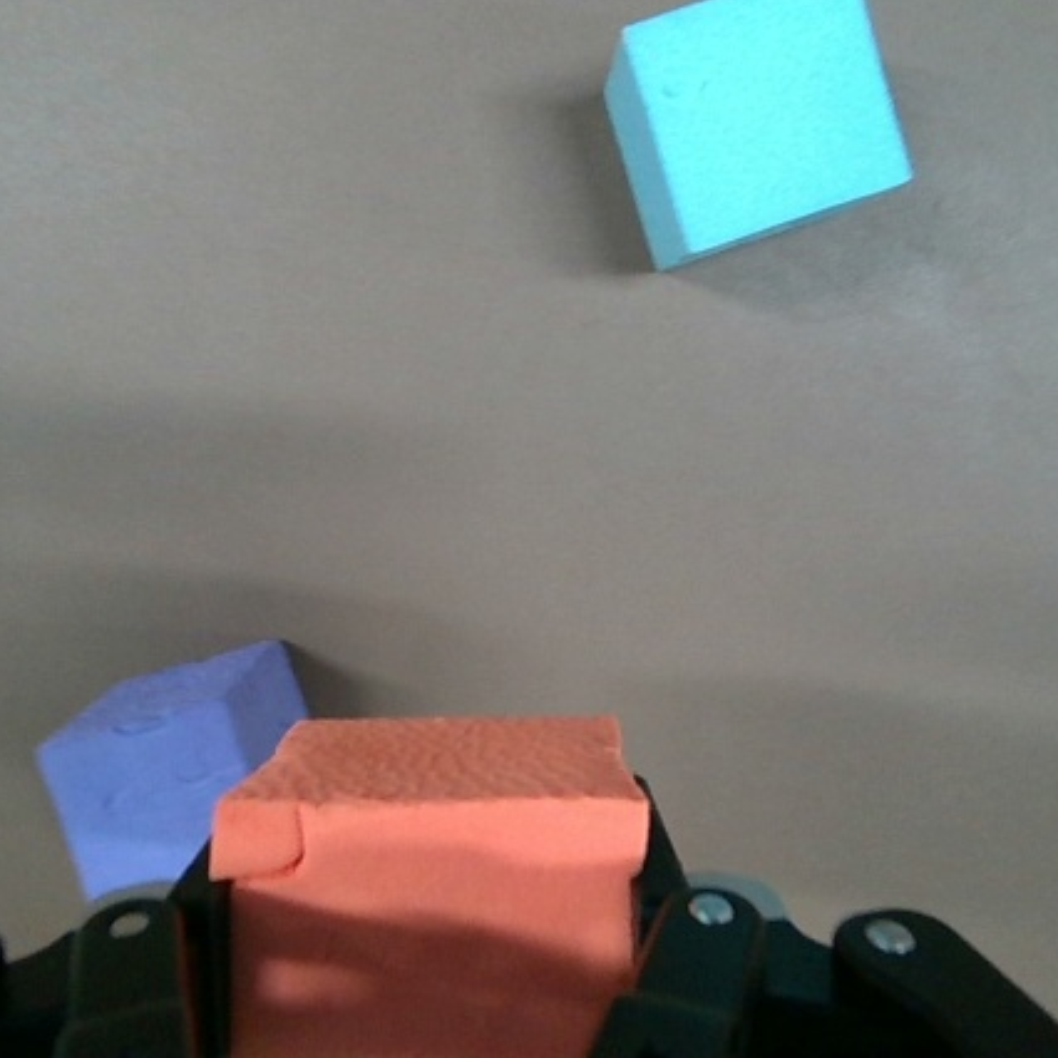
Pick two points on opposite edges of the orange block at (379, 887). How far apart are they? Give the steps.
Real size ≈ 5.0 cm
Edge pixels: (234, 887), (629, 887)
Size in pixels = 629 - 234 = 395 px
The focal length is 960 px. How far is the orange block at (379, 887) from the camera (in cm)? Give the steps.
Distance = focal length * real size / size in pixels = 960 * 5.0 / 395 = 12.2 cm
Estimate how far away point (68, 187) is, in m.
0.31
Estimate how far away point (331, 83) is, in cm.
30.1
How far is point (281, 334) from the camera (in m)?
0.31
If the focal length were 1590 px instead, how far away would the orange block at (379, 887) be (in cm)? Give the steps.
Distance = focal length * real size / size in pixels = 1590 * 5.0 / 395 = 20.1 cm
